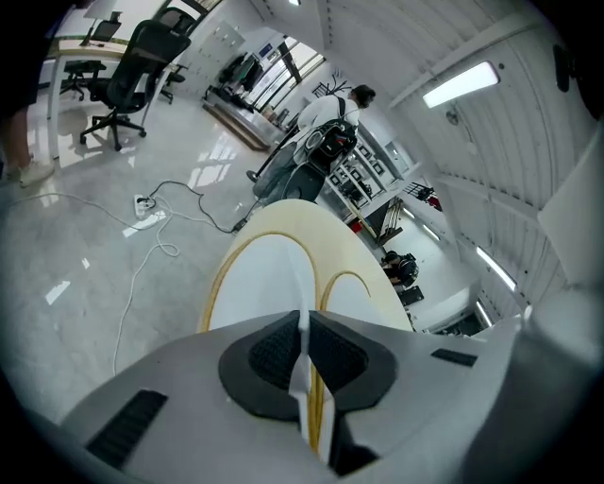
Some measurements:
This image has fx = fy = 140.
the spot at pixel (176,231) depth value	0.793 meters
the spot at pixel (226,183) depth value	1.443 meters
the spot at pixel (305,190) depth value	1.062 meters
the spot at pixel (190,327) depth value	0.583 meters
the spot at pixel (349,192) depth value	3.229 meters
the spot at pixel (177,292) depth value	0.629 meters
